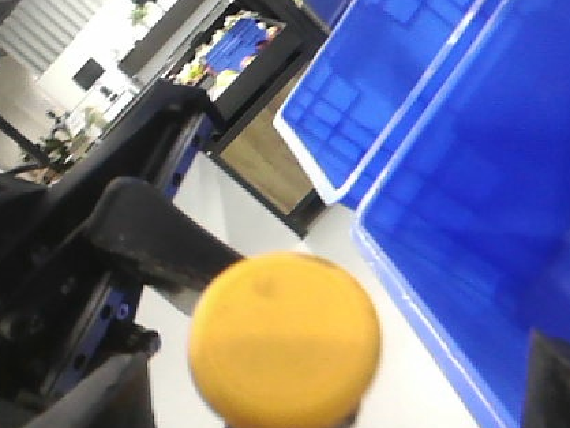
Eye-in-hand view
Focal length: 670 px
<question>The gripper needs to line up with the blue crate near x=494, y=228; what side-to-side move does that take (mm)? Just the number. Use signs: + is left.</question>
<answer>-130</answer>
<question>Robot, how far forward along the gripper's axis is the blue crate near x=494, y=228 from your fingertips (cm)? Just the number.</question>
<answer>40.2</answer>
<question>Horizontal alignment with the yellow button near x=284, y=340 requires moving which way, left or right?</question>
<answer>left</answer>
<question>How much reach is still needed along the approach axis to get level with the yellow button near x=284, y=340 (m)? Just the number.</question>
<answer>0.015</answer>
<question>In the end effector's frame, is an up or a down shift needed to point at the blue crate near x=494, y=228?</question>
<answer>down</answer>
